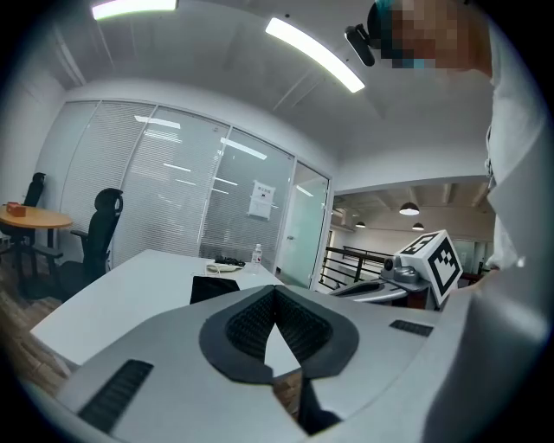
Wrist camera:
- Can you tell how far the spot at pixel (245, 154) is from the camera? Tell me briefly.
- About 1.66 m from the camera.
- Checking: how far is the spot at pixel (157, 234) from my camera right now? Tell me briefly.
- Roughly 1.19 m.
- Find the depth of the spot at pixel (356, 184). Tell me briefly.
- Estimated at 2.19 m.
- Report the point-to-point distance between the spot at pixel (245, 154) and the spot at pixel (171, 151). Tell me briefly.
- About 0.95 m apart.
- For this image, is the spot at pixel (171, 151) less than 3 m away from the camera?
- Yes.
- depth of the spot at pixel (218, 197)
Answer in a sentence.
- It's about 1.52 m away.
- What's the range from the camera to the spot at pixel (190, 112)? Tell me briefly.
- Estimated at 1.24 m.
